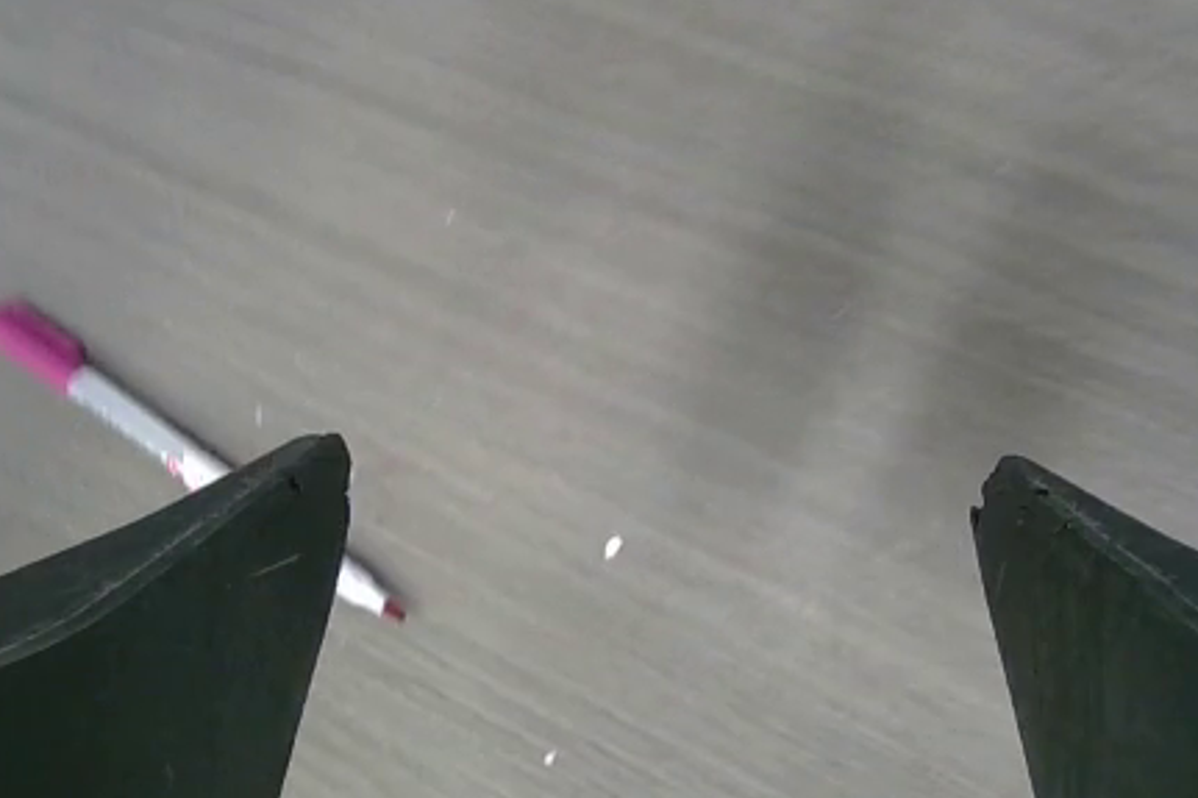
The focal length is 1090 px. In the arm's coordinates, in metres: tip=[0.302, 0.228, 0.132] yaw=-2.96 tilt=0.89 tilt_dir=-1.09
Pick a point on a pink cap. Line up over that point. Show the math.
Pink cap: at (9, 326)
Going straight down, the gripper lands at: (834, 399)
Offset right in the image ≈ -0.256 m
Offset up in the image ≈ 0.013 m
Image right, in the arm's axes = (cos(yaw), sin(yaw)) = (cos(-2.96), sin(-2.96)) = (-0.984, -0.181)
Image up, in the arm's axes = (-sin(yaw), cos(yaw)) = (0.181, -0.984)
Move = offset right · image right + offset up · image up = -0.256 · (-0.984, -0.181) + 0.013 · (0.181, -0.984) = (0.254, 0.034) m
New position = tip + move = (0.302, 0.228) + (0.254, 0.034) = (0.556, 0.262) m
Distance to move = √(0.254² + 0.034²) = 0.256 m
Lined up before moving (within 0.02 m)? 0.256 ≥ 0.02, so no
